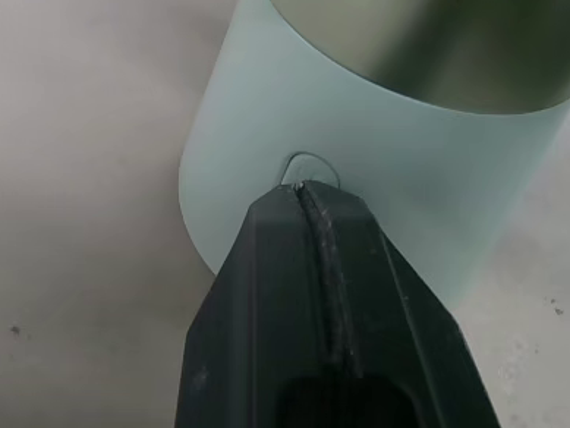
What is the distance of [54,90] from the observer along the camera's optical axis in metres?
0.154

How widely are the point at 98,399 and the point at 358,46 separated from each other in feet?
0.256

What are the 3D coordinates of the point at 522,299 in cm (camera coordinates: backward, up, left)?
(-15.7, -2.3, -6.3)

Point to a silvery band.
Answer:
(447, 35)

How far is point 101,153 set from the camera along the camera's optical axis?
0.144m

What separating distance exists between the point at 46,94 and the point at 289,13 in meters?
0.090

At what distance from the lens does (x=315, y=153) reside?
95 millimetres

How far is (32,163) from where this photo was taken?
0.450 ft

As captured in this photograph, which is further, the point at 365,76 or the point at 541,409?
the point at 541,409

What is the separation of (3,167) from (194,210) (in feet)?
0.160

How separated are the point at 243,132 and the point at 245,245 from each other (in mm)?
37

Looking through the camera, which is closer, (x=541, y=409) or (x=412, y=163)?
(x=412, y=163)

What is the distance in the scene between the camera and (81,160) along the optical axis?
5.56 inches

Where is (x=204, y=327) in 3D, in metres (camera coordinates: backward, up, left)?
(-0.068, -0.013, 0.009)

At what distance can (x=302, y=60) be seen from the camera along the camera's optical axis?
0.091m

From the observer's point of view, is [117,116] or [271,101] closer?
[271,101]

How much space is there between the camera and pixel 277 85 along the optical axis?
0.314 feet

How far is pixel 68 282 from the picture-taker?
0.121 metres
